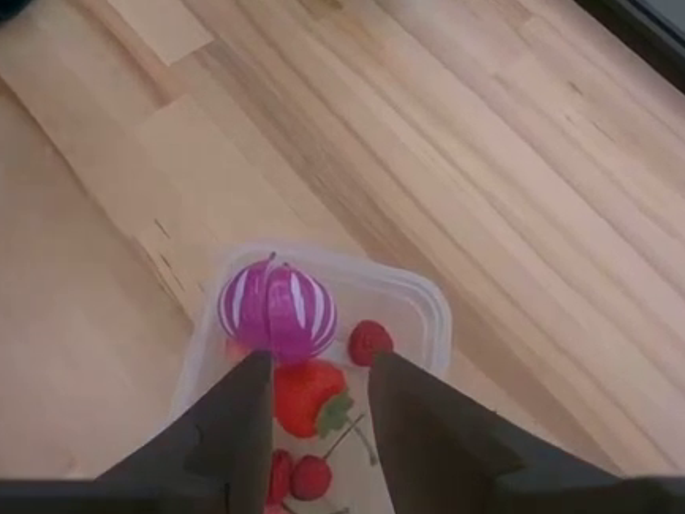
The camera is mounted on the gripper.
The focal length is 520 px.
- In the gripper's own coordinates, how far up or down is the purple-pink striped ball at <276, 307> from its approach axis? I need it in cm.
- 3.5 centimetres down
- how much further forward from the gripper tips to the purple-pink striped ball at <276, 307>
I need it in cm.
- 11.1 centimetres
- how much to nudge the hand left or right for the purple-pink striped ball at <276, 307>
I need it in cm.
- 1.2 centimetres to the left
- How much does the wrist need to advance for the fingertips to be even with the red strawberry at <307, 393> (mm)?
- 126 millimetres
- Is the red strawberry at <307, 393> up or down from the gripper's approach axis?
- down
